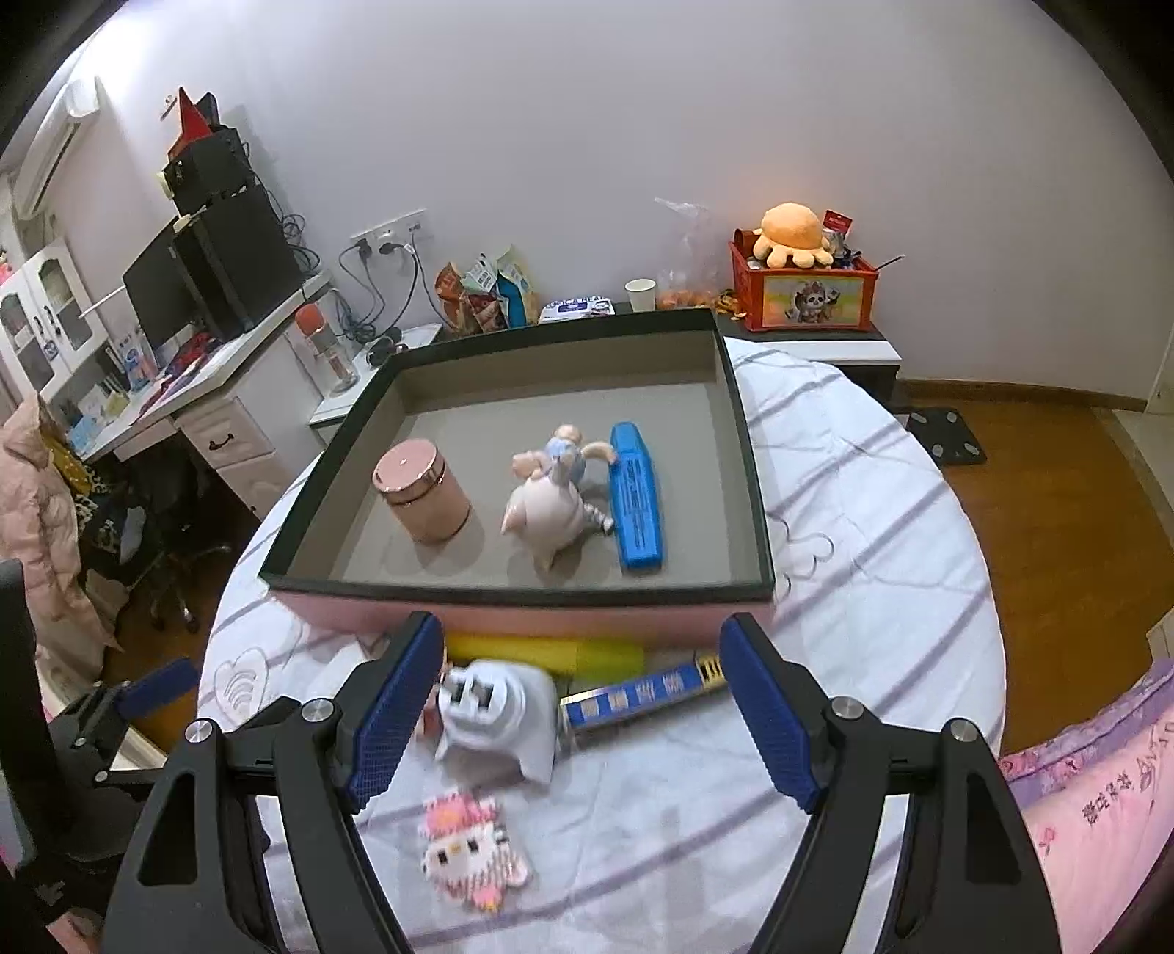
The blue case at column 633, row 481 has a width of 0.03 m.
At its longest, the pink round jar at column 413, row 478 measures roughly 0.07 m.
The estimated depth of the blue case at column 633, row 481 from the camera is 0.27 m.
